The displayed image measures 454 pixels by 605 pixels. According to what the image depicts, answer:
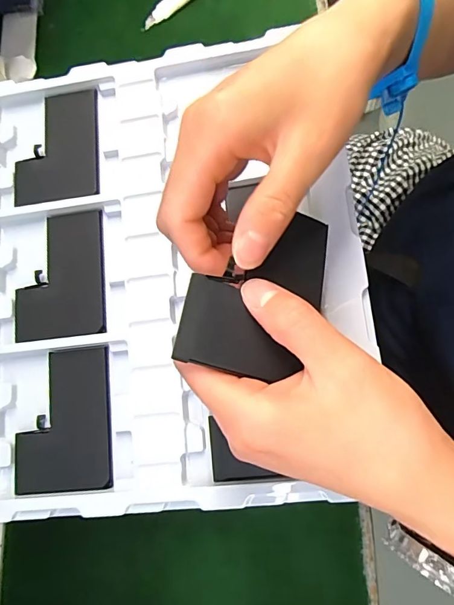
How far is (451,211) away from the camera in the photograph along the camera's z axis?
31.5 centimetres

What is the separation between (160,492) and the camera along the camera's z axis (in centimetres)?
25.6

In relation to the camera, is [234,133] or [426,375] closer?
[234,133]

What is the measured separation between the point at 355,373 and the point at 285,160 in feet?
0.298

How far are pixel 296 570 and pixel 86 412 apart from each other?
0.674ft

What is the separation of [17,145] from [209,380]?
266 mm

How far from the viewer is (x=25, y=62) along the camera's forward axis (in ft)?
1.431

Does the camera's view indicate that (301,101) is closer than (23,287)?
Yes

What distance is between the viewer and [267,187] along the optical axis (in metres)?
0.178

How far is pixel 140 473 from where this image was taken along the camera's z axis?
262mm

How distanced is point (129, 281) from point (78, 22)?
0.339m

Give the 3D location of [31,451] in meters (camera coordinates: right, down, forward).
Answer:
(-0.130, 0.099, 0.281)

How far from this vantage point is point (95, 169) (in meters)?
0.314

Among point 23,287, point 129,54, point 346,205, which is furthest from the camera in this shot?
point 129,54

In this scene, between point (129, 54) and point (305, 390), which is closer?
point (305, 390)

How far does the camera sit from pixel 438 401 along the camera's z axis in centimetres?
37.2

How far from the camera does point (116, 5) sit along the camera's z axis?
1.457 feet

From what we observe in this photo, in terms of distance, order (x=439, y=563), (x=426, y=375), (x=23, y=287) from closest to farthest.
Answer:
(x=439, y=563), (x=23, y=287), (x=426, y=375)

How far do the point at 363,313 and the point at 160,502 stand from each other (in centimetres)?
17.0

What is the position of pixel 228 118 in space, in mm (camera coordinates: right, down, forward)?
(1, -73, 169)

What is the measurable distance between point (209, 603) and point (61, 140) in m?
0.374

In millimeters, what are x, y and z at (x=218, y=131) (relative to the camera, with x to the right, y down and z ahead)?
(-3, -68, 170)

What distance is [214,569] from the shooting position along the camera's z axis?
1.100 ft
